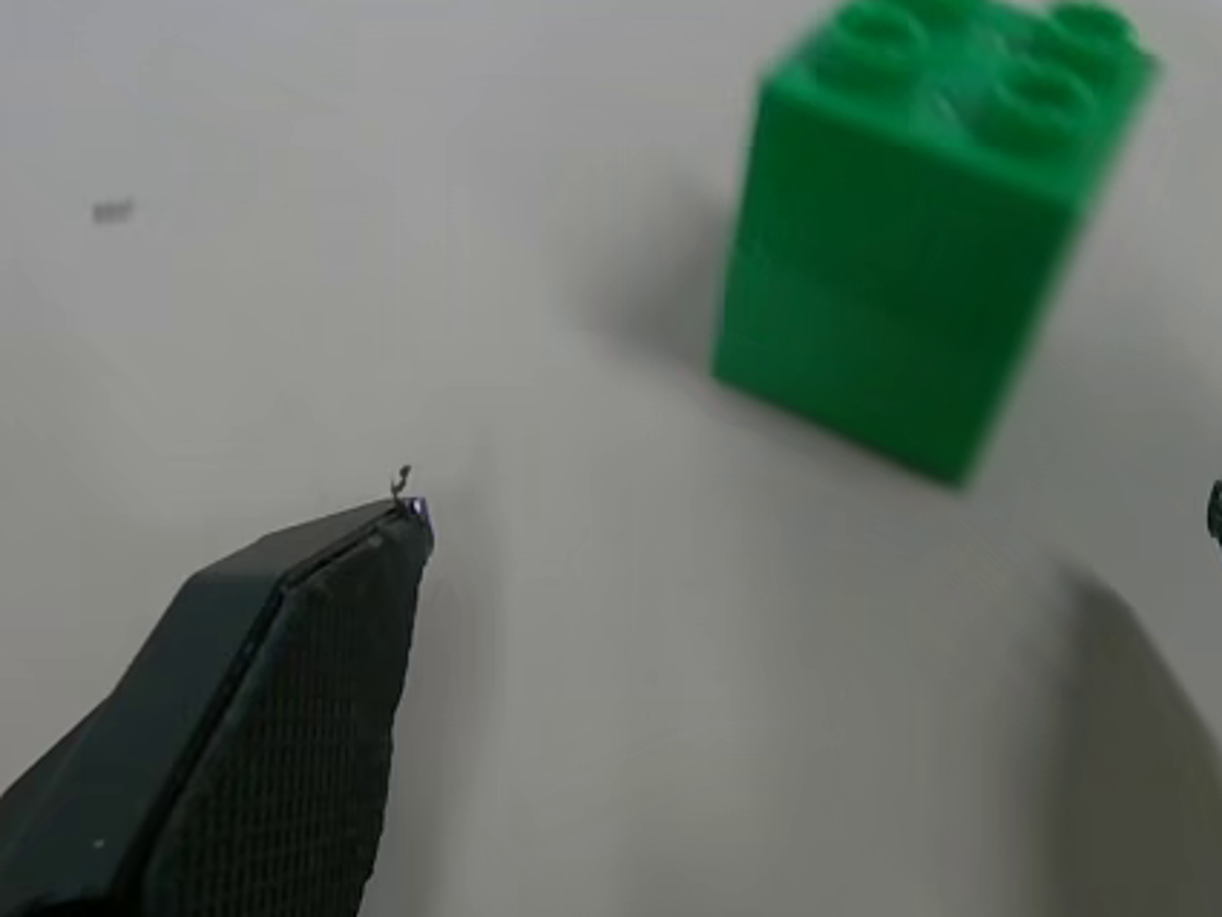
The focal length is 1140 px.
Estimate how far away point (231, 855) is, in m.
0.06
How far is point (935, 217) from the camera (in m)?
0.11
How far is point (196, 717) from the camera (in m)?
0.06
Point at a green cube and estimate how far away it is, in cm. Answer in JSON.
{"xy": [944, 125], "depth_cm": 10.7}
